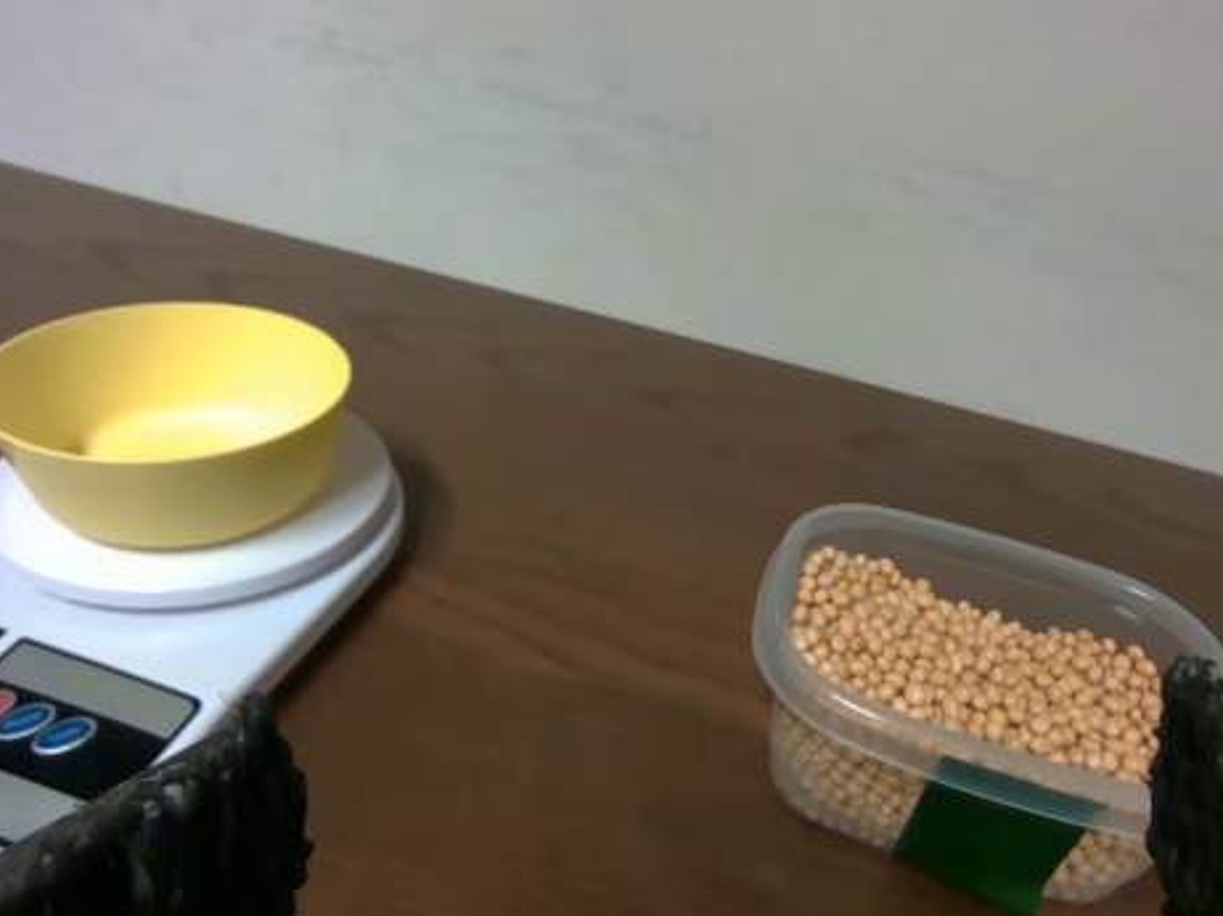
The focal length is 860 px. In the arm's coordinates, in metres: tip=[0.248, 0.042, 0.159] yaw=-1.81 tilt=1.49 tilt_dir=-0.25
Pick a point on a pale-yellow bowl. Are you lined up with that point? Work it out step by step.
Pale-yellow bowl: pixel (157, 409)
Spot straight below the gripper: below the picture
Gap right in the picture ≈ -0.209 m
Gap up in the picture ≈ 0.248 m
Picture right, in the arm's axes = (cos(yaw), sin(yaw)) = (cos(-1.81), sin(-1.81)) = (-0.237, -0.972)
Picture up, in the arm's axes = (-sin(yaw), cos(yaw)) = (0.972, -0.237)
Move = gap right × picture right + gap up × picture up = -0.209 × (-0.237, -0.972) + 0.248 × (0.972, -0.237) = (0.291, 0.144) m
Target = tip + move = (0.248, 0.042) + (0.291, 0.144) = (0.539, 0.186) m
Length of the move = √(0.291² + 0.144²) = 0.325 m
Lined up (within 0.02 m)? 0.325 ≥ 0.02, so no
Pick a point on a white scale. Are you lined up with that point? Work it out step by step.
White scale: pixel (67, 649)
Spot straight below the gripper: below the picture
Gap right in the picture ≈ -0.183 m
Gap up in the picture ≈ 0.142 m
Picture right, in the arm's axes = (cos(yaw), sin(yaw)) = (cos(-1.81), sin(-1.81)) = (-0.237, -0.972)
Picture up, in the arm's axes = (-sin(yaw), cos(yaw)) = (0.972, -0.237)
Move = gap right × picture right + gap up × picture up = -0.183 × (-0.237, -0.972) + 0.142 × (0.972, -0.237) = (0.181, 0.144) m
Target = tip + move = (0.248, 0.042) + (0.181, 0.144) = (0.429, 0.186) m
Length of the move = √(0.181² + 0.144²) = 0.231 m
Lined up (within 0.02 m)? 0.231 ≥ 0.02, so no
